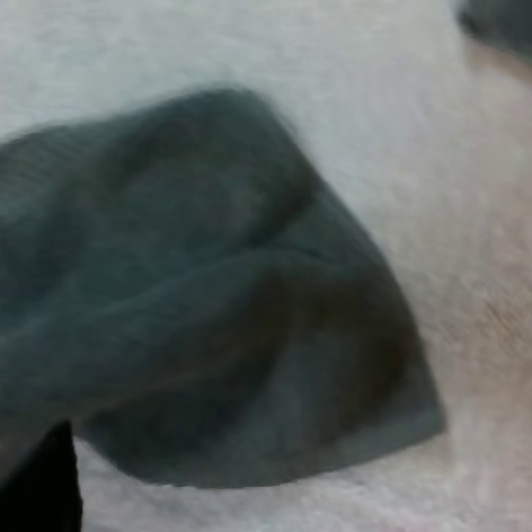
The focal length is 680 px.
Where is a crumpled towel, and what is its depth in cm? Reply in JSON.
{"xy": [161, 293], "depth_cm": 29.7}
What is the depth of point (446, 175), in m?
0.316
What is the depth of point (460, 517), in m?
0.299
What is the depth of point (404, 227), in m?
0.317
